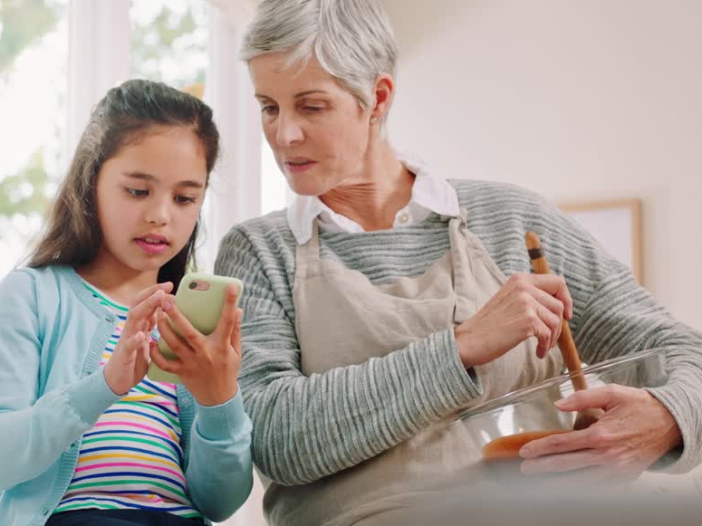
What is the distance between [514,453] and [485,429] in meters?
0.08

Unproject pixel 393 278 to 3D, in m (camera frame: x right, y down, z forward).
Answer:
(0.05, 0.02, 1.32)

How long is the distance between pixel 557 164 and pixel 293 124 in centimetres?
288

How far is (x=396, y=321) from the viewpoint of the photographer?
1.25 m

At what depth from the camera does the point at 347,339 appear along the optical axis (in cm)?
124

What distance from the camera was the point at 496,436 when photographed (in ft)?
2.34

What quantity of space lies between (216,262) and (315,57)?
277mm

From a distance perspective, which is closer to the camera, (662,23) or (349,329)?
(349,329)

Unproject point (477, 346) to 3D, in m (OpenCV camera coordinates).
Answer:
(0.13, 0.08, 1.10)

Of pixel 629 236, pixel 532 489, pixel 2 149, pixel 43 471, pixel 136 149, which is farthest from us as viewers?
pixel 629 236

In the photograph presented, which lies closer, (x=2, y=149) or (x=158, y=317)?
(x=158, y=317)

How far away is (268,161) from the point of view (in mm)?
3952

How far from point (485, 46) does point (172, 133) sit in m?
3.10

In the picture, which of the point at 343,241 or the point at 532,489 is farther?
the point at 343,241

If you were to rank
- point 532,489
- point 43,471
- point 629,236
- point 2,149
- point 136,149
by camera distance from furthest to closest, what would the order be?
1. point 629,236
2. point 2,149
3. point 136,149
4. point 43,471
5. point 532,489

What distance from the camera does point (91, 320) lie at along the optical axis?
1234 mm

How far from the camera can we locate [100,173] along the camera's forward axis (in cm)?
131

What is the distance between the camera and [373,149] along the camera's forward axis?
4.78 ft

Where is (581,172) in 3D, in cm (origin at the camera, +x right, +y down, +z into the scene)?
(84, -33, 404)

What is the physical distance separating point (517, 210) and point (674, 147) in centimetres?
271

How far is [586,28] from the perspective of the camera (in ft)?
13.4

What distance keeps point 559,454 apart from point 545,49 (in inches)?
146

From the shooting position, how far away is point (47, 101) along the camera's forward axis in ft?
9.77
